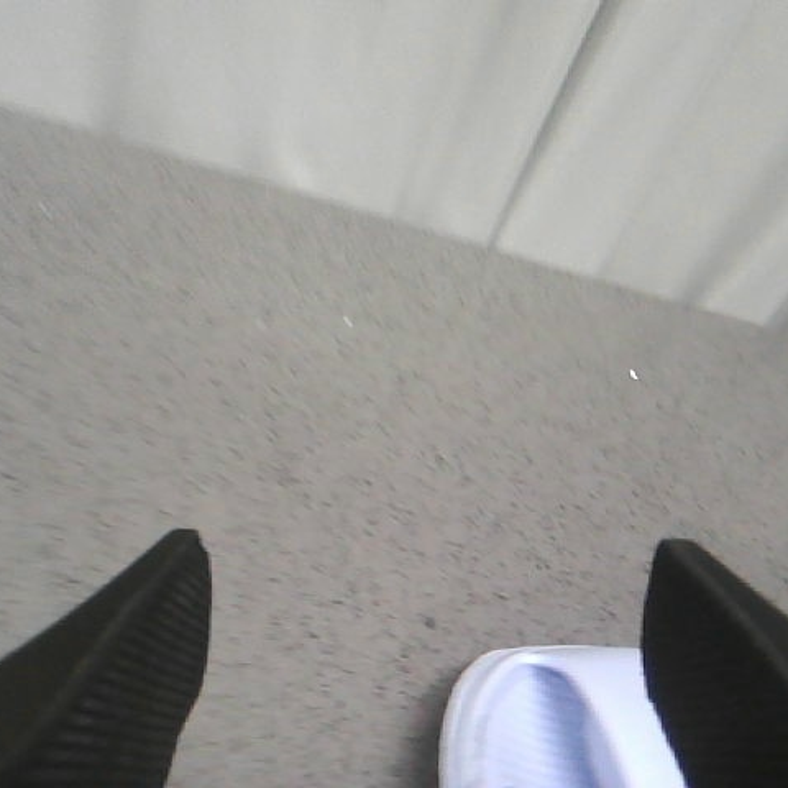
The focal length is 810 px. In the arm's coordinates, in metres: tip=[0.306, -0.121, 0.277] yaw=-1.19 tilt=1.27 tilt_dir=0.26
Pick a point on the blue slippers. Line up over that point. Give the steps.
Blue slippers: at (542, 723)
Spot straight below the gripper: below the picture
Error right in the picture ≈ 0.088 m
Error up in the picture ≈ 0.054 m
Picture right, in the arm's axes = (cos(yaw), sin(yaw)) = (cos(-1.19), sin(-1.19)) = (0.372, -0.928)
Picture up, in the arm's axes = (-sin(yaw), cos(yaw)) = (0.928, 0.372)
Move = error right * picture right + error up * picture up = 0.088 * (0.372, -0.928) + 0.054 * (0.928, 0.372) = (0.083, -0.062) m
Target = tip + move = (0.306, -0.121) + (0.083, -0.062) = (0.389, -0.183) m
Length of the move = sqrt(0.083^2 + (-0.062)^2) = 0.104 m
Lined up before moving (within 0.02 m)? 0.104 >= 0.02, so no
